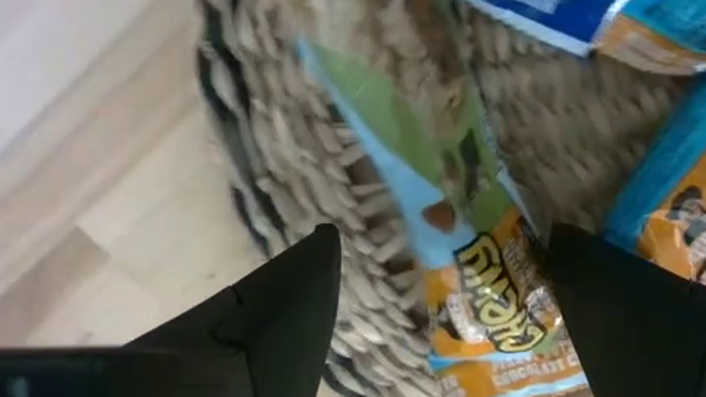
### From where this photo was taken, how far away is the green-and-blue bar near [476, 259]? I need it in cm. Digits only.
10.2

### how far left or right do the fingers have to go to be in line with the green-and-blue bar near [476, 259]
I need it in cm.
0.4 right

